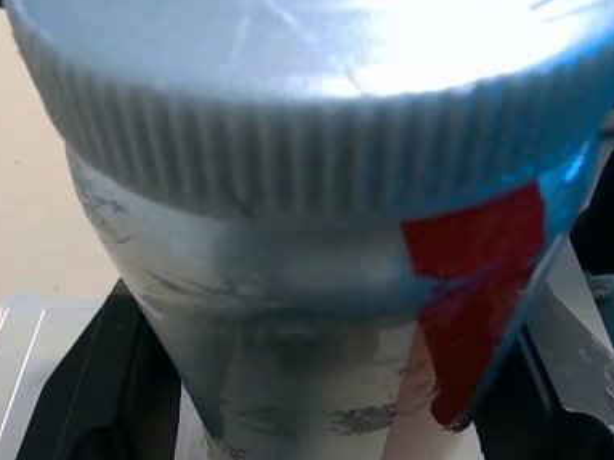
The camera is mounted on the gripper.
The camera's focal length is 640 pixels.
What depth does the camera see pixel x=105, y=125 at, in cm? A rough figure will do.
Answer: 5 centimeters
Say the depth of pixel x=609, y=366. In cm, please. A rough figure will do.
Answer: 8 centimeters
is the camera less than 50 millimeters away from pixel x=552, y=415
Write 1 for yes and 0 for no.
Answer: 0
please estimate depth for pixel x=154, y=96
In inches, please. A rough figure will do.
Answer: 2 inches
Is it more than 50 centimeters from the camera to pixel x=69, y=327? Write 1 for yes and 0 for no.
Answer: 0
